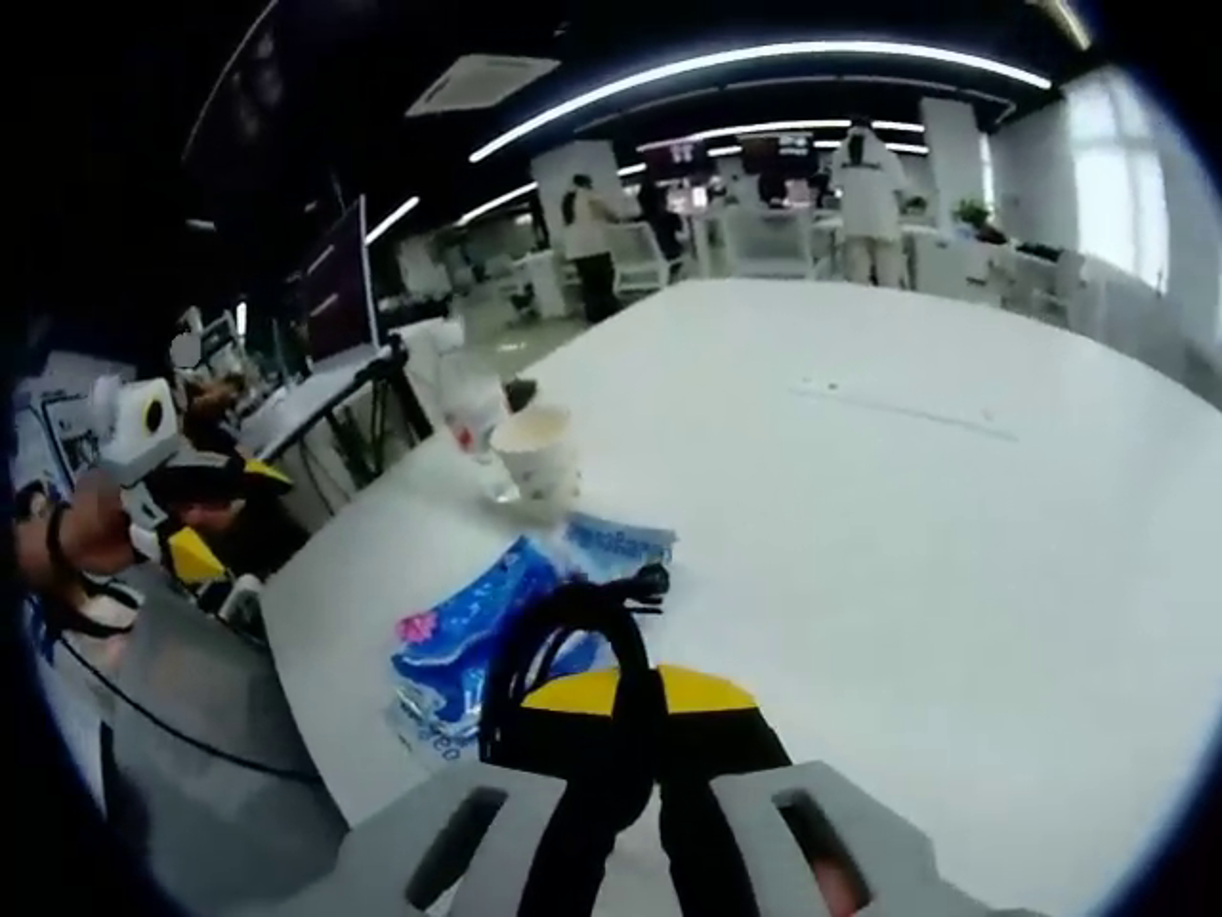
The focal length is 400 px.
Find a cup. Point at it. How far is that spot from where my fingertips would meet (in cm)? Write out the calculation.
Where the fingertips would meet: pixel (662, 641), depth ≈ 12.8 cm
Cup: pixel (531, 444), depth ≈ 30.8 cm
Forward = object depth − fingertip depth = 30.8 − 12.8 = 18.0 cm
Right of the fingertips ≈ -8.7 cm
Down from the fingertips ≈ -8.1 cm
Straight-line distance = √(forward² + right² + down²) = √(18.0² + (-8.7)² + (-8.1)²) = 21.6 cm
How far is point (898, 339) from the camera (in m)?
0.508
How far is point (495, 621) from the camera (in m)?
0.229
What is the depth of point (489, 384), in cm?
33.3
